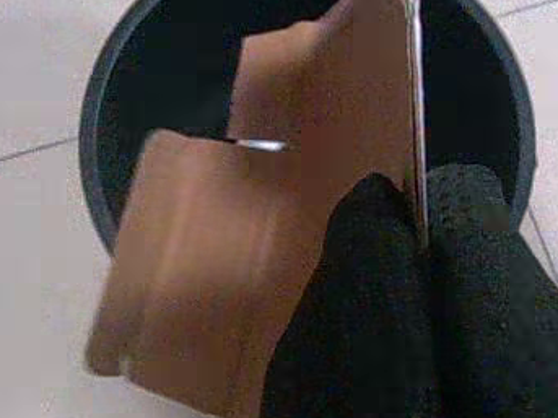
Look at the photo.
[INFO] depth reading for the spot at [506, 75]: 13 inches
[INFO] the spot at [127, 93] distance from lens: 15 inches
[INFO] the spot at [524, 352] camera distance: 2 inches
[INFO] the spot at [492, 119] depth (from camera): 14 inches
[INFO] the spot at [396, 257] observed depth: 3 inches
